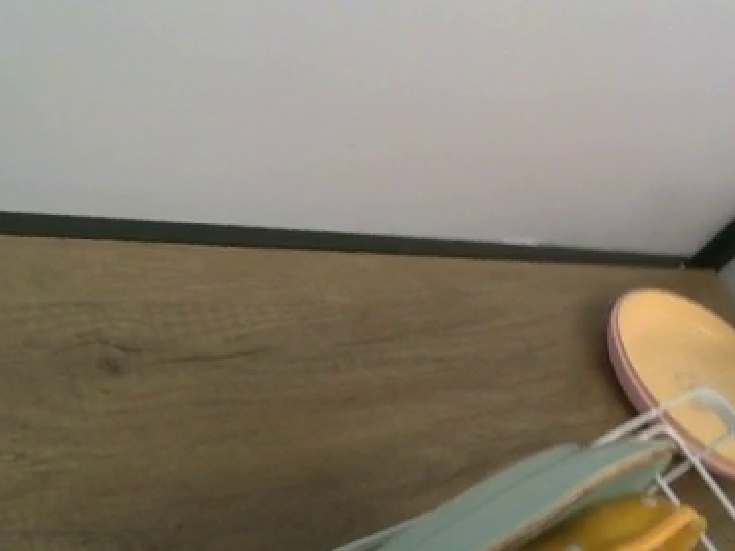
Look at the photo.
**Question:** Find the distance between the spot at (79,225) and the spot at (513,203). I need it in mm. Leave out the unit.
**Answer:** 377

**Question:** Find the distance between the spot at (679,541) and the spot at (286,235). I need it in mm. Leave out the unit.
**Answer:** 394

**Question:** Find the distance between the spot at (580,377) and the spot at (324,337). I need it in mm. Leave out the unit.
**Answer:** 236

